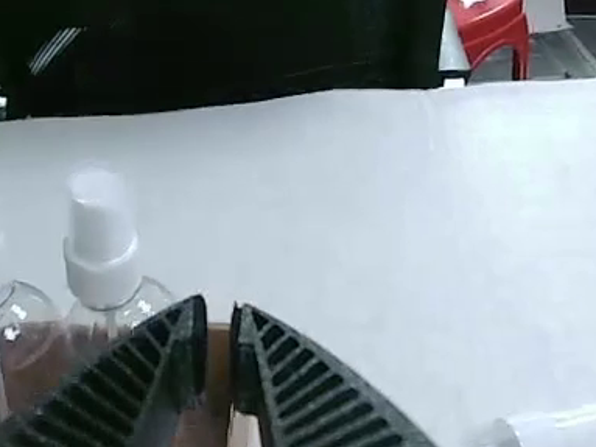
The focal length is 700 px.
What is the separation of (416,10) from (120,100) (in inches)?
11.15

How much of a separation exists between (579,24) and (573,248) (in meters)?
1.84

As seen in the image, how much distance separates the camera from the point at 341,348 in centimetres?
34.1

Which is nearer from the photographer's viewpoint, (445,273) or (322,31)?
(445,273)

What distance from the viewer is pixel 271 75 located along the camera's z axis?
2.141 feet

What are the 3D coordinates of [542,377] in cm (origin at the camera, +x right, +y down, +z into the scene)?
(10.9, 6.9, 32.4)

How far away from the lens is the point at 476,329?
347 mm

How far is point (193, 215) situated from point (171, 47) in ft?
0.85

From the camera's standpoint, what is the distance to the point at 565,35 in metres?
1.98

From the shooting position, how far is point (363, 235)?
0.40 metres

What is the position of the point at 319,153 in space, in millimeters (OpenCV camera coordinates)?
(14, -47, 469)

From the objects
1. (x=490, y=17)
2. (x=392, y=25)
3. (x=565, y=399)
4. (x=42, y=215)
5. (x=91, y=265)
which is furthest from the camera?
(x=490, y=17)

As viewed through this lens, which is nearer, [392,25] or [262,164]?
[262,164]

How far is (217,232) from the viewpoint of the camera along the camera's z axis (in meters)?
0.41

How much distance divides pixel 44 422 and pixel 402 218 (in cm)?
33.2

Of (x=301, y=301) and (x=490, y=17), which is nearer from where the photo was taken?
(x=301, y=301)

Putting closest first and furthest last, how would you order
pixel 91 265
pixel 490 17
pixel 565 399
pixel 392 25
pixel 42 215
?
pixel 91 265, pixel 565 399, pixel 42 215, pixel 392 25, pixel 490 17

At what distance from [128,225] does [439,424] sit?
0.585 ft

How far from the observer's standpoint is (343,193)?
434 mm

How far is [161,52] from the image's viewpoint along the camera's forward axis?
2.054ft

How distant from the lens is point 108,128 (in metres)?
0.51

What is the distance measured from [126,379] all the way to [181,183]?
13.65 inches

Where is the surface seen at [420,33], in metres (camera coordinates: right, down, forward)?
(0.105, -0.163, 0.610)
